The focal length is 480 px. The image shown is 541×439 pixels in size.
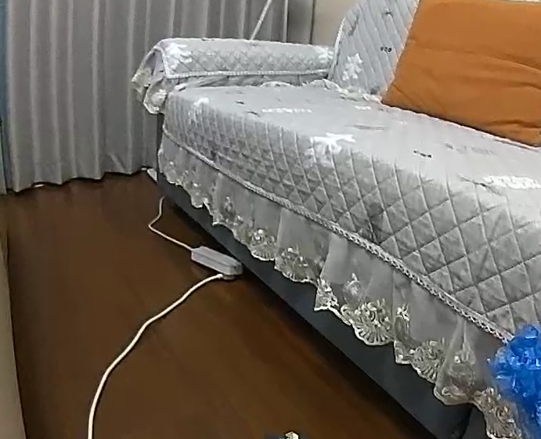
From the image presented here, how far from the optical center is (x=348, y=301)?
74.8 cm

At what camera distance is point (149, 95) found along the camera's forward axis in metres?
1.525

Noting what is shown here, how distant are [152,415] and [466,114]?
3.295 ft

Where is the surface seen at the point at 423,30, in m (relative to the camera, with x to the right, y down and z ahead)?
(0.434, -0.578, 1.301)

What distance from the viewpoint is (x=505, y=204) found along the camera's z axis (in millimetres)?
524

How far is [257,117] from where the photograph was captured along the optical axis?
1023mm

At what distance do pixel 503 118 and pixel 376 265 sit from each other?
0.639 metres

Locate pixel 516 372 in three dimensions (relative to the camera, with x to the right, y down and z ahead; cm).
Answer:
(10.4, 6.0, 17.6)

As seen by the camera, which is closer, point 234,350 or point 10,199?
point 234,350

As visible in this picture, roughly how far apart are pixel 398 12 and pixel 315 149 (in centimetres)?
102.3

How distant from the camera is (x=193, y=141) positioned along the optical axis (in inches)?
51.43

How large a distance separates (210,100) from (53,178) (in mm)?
1055

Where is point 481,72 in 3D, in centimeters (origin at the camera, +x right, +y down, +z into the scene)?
(52.9, -40.5, 113.0)

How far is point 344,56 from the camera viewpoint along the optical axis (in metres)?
1.767

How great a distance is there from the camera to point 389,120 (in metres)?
1.086

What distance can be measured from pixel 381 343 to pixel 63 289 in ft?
2.657

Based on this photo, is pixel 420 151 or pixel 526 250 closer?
pixel 526 250

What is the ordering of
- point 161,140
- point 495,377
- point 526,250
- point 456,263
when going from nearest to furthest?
point 495,377 → point 526,250 → point 456,263 → point 161,140

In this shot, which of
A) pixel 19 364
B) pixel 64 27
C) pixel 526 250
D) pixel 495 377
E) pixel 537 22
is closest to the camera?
pixel 495 377

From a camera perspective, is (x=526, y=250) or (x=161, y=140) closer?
(x=526, y=250)

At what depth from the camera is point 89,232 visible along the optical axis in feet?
4.840

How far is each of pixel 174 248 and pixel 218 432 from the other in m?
0.738

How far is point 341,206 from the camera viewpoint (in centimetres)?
76.4
